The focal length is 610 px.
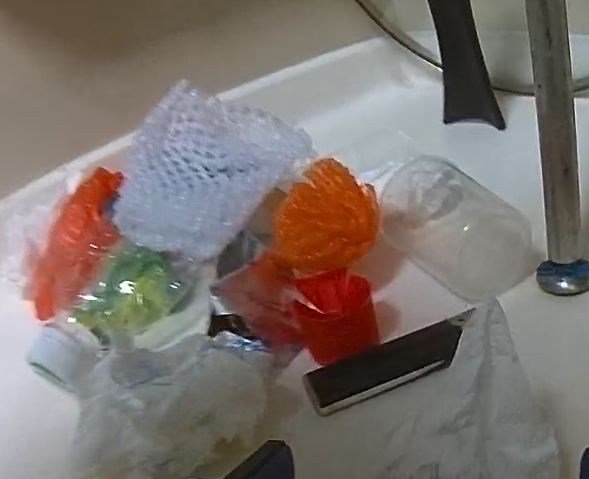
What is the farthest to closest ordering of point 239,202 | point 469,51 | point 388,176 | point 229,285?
point 469,51 > point 388,176 > point 239,202 > point 229,285

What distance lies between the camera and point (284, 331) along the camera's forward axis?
25.5 centimetres

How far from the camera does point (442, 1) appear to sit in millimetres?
445

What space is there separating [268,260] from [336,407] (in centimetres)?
8.1

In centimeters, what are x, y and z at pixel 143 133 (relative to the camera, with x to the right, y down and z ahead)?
(-8.8, -6.0, 34.6)

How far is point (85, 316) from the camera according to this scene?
32.9 cm

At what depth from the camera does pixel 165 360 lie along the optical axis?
0.24 m

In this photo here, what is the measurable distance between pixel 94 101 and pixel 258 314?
1.010ft

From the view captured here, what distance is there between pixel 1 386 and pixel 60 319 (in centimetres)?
6.1

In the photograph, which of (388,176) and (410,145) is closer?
(388,176)

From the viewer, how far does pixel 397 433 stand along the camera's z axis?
0.724 feet

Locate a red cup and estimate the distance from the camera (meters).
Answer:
(338, 316), 0.258 meters

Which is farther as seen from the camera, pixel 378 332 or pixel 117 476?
pixel 378 332

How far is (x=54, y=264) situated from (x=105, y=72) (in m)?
0.19

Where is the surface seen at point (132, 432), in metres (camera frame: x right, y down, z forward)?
(-0.066, 0.073, 0.230)

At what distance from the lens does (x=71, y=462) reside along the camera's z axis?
0.25 meters

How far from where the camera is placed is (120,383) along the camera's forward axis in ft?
0.79

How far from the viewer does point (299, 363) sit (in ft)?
0.90
